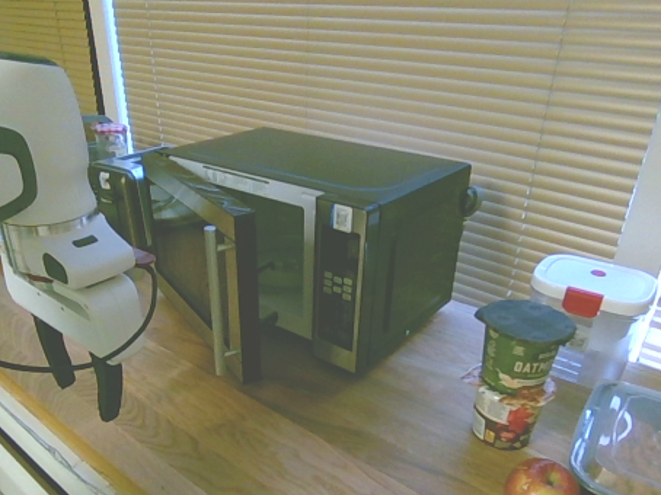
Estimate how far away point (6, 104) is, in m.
0.435
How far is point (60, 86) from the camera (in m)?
0.460
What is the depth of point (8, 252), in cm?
51.5
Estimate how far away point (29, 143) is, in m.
0.446
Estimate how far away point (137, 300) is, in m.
0.519
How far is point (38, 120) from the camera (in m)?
0.453
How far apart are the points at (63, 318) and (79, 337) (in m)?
0.027
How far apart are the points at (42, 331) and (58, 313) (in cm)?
7.8
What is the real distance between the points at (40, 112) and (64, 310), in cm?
17.9
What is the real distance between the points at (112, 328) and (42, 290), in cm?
11.1
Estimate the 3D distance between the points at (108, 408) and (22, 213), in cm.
21.5
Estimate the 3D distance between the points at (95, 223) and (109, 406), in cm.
19.0
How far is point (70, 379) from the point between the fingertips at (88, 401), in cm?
4.1
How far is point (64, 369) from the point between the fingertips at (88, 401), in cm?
4.7
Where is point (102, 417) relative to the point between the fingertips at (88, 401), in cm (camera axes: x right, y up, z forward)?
2.8, -1.2, -3.7
